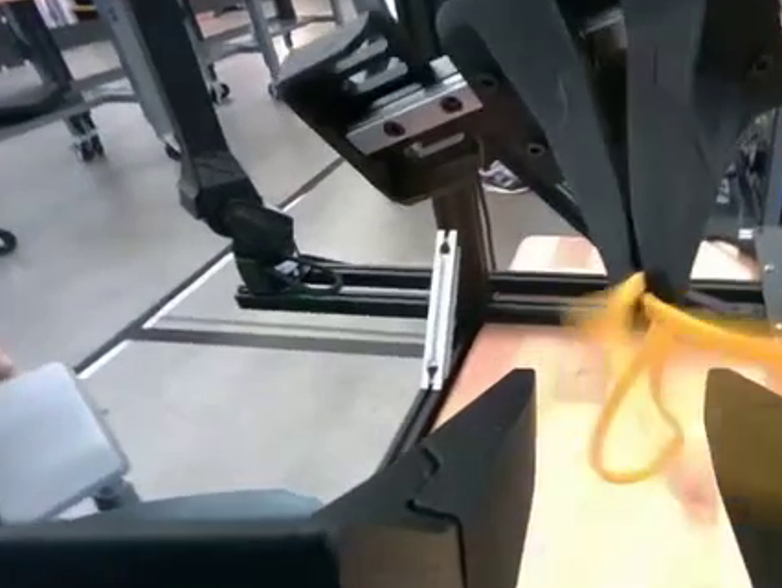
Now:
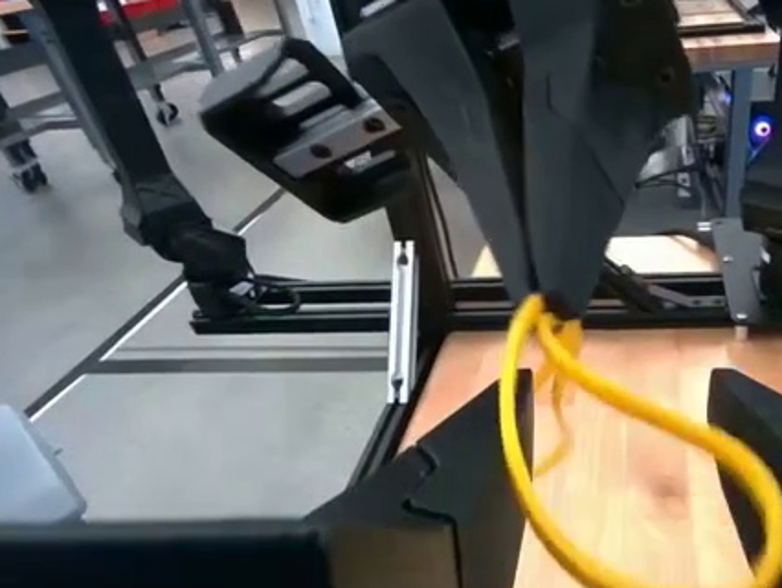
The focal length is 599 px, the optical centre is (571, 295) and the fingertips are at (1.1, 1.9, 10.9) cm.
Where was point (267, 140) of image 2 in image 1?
[340, 116]
